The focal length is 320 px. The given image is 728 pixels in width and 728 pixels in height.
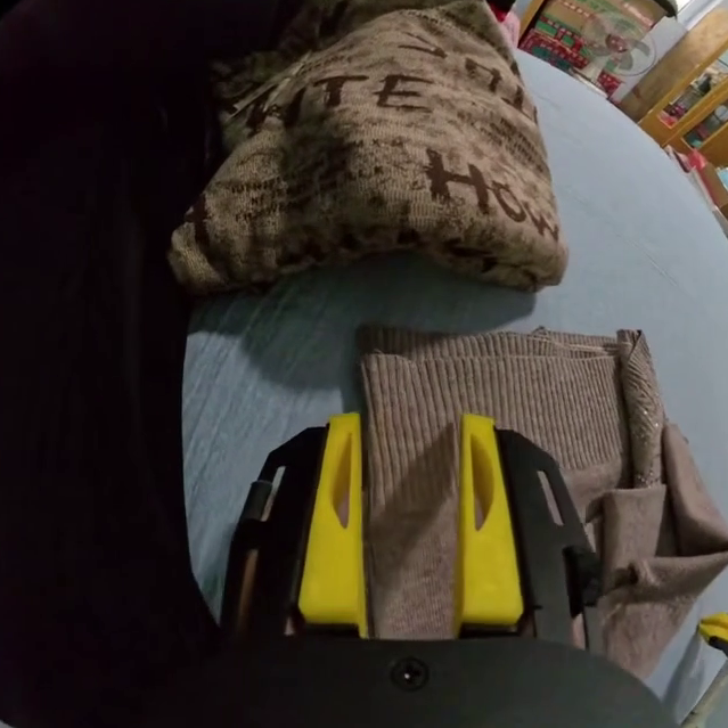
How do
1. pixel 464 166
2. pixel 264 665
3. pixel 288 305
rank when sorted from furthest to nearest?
pixel 288 305 → pixel 464 166 → pixel 264 665

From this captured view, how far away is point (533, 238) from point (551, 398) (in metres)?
0.10

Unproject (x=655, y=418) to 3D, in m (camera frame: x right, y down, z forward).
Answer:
(0.222, 0.032, 0.178)

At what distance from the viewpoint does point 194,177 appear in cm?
16.3

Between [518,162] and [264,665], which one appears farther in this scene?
[518,162]

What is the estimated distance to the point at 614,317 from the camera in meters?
0.24

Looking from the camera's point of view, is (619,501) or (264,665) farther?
(619,501)

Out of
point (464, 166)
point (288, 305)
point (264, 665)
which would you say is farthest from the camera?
point (288, 305)

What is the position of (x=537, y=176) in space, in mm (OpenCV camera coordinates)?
(108, -131, 178)

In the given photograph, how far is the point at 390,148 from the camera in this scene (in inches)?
5.07

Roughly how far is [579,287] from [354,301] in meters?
0.20

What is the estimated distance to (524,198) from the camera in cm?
15.6

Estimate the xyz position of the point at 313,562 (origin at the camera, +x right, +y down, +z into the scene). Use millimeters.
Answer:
(-13, 45, 65)

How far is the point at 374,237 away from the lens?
141mm

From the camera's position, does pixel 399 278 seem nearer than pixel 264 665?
No

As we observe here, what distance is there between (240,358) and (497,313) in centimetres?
17.5

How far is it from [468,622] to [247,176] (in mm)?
209

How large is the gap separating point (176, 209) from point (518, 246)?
7.42 inches

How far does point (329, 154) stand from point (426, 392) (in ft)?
0.45

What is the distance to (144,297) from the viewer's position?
14.2 cm

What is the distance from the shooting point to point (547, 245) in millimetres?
166

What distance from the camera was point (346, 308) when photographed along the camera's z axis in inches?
8.09

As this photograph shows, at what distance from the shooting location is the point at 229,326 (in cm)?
19.2
